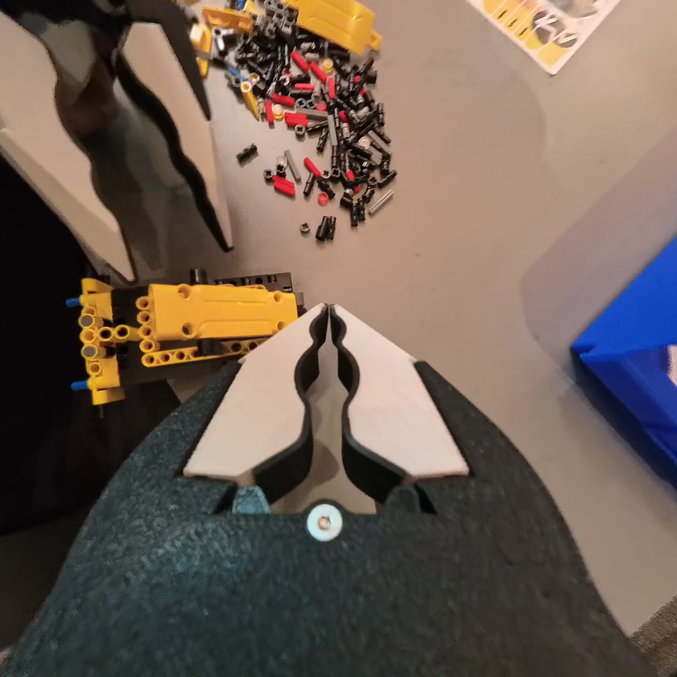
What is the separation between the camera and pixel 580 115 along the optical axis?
0.241 meters

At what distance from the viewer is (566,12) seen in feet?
0.808

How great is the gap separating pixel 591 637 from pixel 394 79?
1.006 ft

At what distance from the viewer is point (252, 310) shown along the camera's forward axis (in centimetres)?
14.4

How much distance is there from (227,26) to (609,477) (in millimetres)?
433

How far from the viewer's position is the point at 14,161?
10.8 cm

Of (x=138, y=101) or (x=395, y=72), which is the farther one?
(x=395, y=72)

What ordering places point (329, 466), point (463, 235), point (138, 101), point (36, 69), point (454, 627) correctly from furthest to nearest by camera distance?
1. point (463, 235)
2. point (329, 466)
3. point (138, 101)
4. point (36, 69)
5. point (454, 627)

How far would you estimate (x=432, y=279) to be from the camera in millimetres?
221

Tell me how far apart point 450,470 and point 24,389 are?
0.323 m

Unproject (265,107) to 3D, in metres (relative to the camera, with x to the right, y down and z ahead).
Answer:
(-0.053, -0.169, 0.213)

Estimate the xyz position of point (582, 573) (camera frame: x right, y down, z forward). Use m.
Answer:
(0.041, 0.039, 0.051)

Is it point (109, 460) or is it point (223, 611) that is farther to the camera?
point (109, 460)

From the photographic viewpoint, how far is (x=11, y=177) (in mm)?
205

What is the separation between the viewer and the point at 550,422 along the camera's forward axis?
0.724 feet

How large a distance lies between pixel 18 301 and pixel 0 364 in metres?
0.049

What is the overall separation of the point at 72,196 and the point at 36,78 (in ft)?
0.137

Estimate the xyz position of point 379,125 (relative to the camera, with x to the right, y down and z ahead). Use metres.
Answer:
(0.031, -0.161, 0.223)

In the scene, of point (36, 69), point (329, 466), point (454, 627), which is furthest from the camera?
point (329, 466)

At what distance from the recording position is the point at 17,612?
251mm

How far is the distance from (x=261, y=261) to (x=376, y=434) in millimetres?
170

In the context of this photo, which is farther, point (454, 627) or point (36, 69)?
point (36, 69)

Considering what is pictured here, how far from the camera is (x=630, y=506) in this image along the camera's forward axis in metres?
0.221
